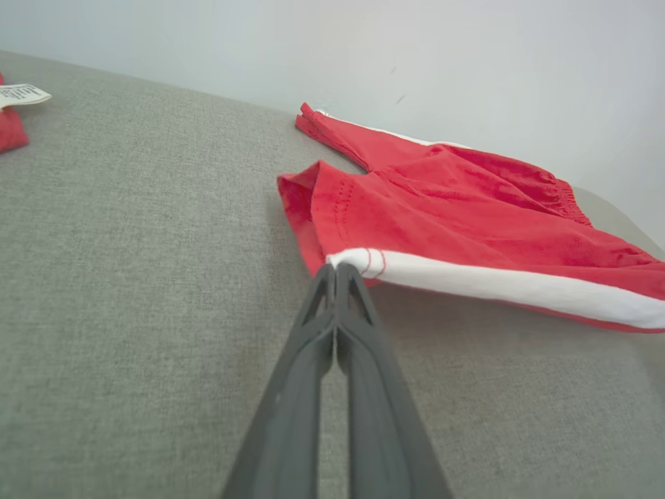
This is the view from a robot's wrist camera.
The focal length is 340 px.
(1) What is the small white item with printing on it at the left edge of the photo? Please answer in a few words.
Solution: A fabric label or tag
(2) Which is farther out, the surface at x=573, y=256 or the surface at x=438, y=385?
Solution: The surface at x=573, y=256
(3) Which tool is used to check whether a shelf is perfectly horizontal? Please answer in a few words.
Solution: A spirit level
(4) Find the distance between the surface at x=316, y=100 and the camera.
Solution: 495 millimeters
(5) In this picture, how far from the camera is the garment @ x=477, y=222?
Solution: 267 millimeters
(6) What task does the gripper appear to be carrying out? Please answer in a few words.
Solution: Handling or folding clothing
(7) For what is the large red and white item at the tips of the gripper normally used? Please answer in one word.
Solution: Wearing
